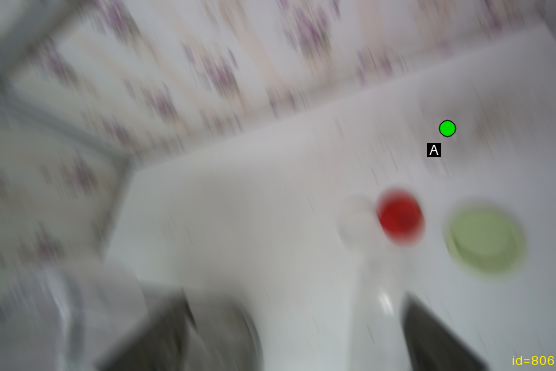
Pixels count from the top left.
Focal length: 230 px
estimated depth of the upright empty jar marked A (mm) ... 275
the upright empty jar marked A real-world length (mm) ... 125
